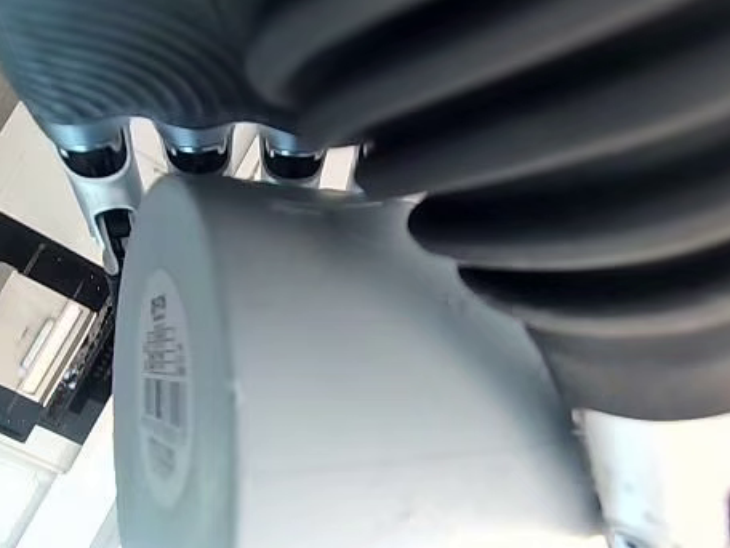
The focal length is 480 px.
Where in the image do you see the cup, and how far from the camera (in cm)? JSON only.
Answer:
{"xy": [340, 452], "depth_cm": 6.6}

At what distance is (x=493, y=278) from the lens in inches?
2.82

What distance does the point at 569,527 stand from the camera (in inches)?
3.24

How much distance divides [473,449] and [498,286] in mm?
25

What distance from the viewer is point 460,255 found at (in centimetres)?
6.7

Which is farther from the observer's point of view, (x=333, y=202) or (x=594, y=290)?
(x=333, y=202)

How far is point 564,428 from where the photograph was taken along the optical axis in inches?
3.31

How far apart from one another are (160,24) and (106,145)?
2.08 inches

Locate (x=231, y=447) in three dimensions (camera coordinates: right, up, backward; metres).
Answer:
(-0.018, -0.023, -0.063)

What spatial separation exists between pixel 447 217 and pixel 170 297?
5.1cm

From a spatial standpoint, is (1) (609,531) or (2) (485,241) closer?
(2) (485,241)

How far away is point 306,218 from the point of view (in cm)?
8.3

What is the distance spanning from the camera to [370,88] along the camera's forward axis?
0.056m

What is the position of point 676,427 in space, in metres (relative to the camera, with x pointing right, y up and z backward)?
(0.042, -0.021, -0.069)

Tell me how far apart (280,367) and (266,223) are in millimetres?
25

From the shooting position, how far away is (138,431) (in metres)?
0.095

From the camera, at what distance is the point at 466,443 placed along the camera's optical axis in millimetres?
74
